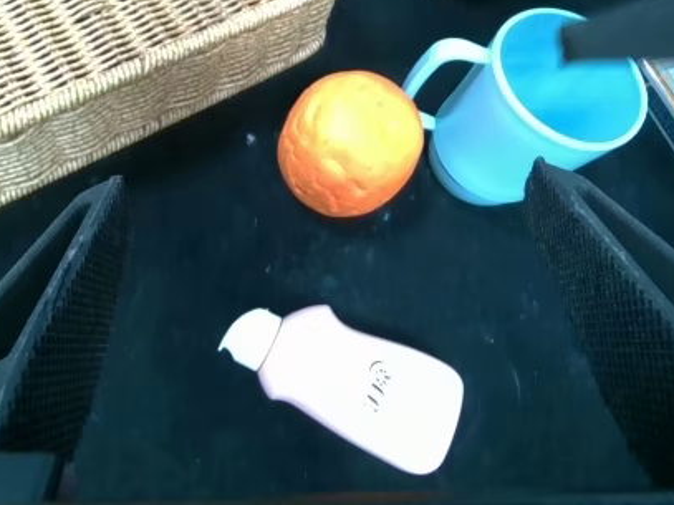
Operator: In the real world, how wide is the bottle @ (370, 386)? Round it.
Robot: 0.05 metres.
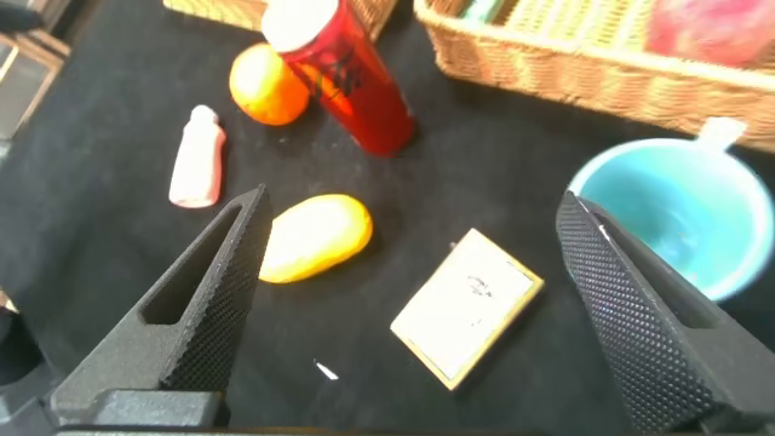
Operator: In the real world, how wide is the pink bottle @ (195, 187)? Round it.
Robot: 0.05 metres.
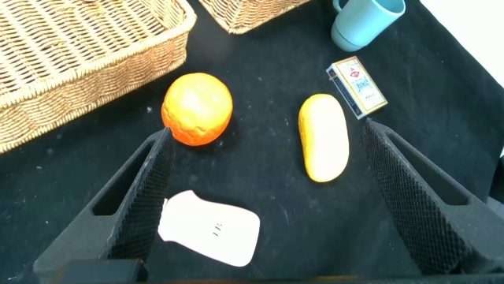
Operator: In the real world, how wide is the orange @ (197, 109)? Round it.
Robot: 0.07 metres.
